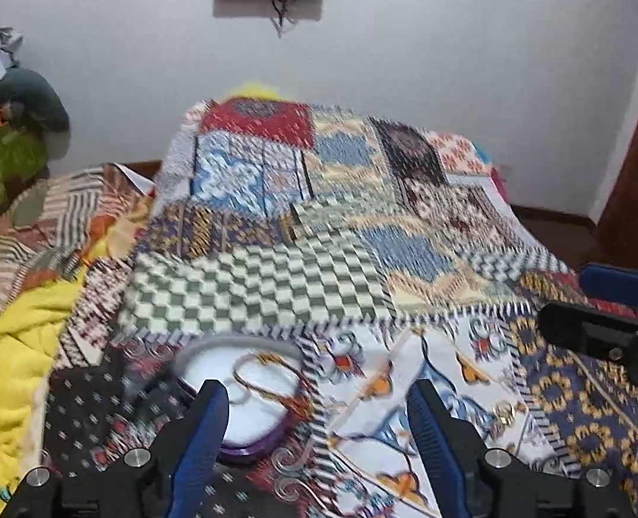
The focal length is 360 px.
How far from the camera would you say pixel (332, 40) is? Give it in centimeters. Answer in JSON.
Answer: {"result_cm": 126.5}
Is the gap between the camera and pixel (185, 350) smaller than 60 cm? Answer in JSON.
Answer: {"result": true}
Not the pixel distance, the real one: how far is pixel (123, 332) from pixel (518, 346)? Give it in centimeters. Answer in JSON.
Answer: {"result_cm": 37.7}
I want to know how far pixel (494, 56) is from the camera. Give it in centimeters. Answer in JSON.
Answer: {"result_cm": 132.1}
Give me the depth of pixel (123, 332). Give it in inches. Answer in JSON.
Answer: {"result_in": 11.3}
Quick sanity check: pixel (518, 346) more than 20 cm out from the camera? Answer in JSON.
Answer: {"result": true}
